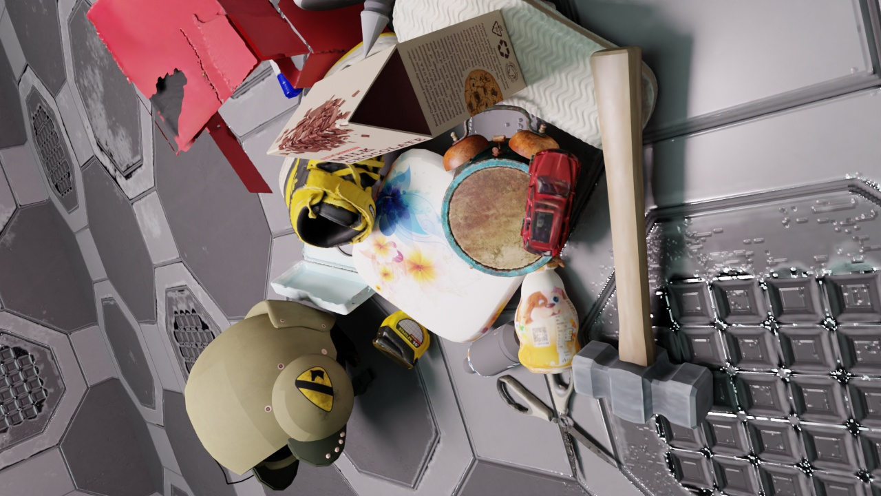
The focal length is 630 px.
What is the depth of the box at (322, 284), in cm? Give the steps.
Edges: (290, 266), (374, 293)
Real size parallel to the image plane: about 12.5 cm
Apparent size = sqrt((374 - 290)^2 + (293 - 266)^2) = 88 px
Depth = focal length * real size / apparent size = 630 * 12.5 / 88 = 89.5 cm
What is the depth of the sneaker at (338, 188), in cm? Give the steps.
Edges: (353, 47), (334, 247)
Real size parallel to the image plane: about 20.9 cm
Apparent size = sqrt((353 - 334)^2 + (247 - 47)^2) = 201 px
Depth = focal length * real size / apparent size = 630 * 20.9 / 201 = 65.5 cm
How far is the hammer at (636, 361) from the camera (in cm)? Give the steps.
Edges: (639, 50), (636, 422)
Real size parallel to the image plane: about 31.2 cm
Apparent size = sqrt((639 - 636)^2 + (422 - 50)^2) = 372 px
Depth = focal length * real size / apparent size = 630 * 31.2 / 372 = 52.8 cm
